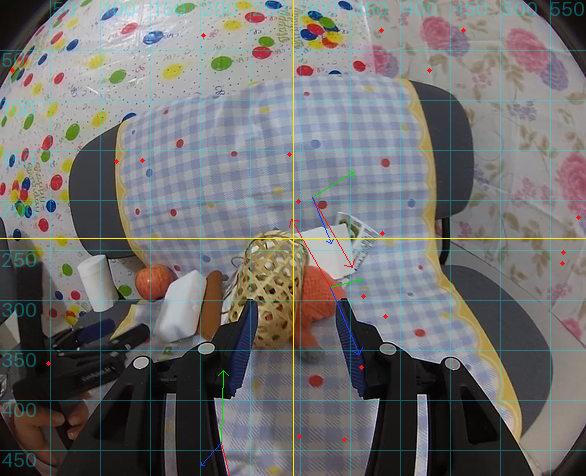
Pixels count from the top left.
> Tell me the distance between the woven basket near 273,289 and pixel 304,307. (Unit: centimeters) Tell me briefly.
About 6.6 cm.
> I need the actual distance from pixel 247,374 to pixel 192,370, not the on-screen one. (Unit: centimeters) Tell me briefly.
Just about 18.7 cm.
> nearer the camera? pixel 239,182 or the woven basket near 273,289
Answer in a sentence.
That's the woven basket near 273,289.
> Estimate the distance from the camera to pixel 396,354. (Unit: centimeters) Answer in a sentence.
I'd estimate 7.0 cm.
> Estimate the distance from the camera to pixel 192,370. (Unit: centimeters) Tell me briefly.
6.2 cm from the camera.
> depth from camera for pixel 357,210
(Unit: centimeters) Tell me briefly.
About 36.0 cm.
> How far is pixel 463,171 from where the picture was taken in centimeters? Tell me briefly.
About 31.7 cm.
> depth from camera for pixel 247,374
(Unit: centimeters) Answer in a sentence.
I'd say 21.9 cm.
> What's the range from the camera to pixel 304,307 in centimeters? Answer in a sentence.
Its depth is about 27.9 cm.
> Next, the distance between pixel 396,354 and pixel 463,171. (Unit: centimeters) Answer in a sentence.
I get 41.2 cm.
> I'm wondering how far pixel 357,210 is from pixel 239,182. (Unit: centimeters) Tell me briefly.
~19.5 cm
